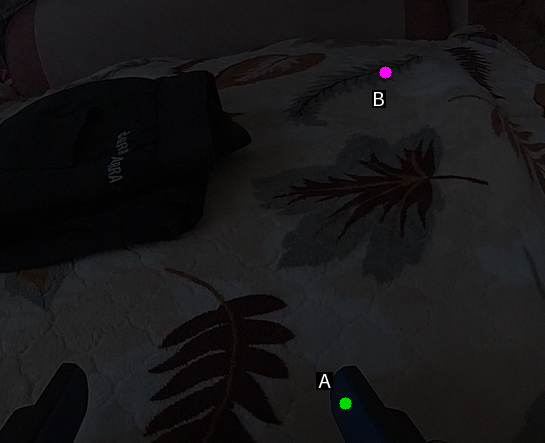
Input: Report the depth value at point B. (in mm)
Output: 415 millimeters.
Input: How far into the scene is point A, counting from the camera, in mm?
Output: 104 millimeters.
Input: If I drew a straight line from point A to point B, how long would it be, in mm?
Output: 400 millimeters.
